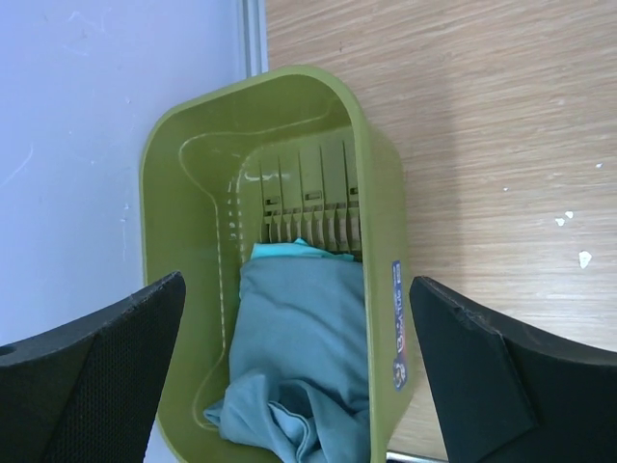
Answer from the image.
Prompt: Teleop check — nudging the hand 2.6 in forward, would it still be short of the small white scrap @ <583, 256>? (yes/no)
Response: yes

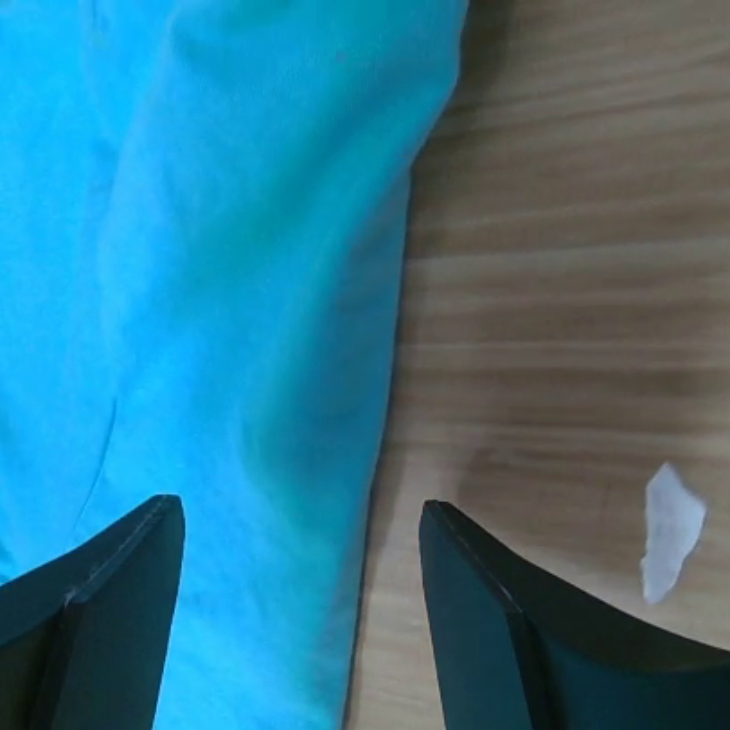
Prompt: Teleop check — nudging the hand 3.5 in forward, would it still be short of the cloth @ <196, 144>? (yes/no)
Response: no

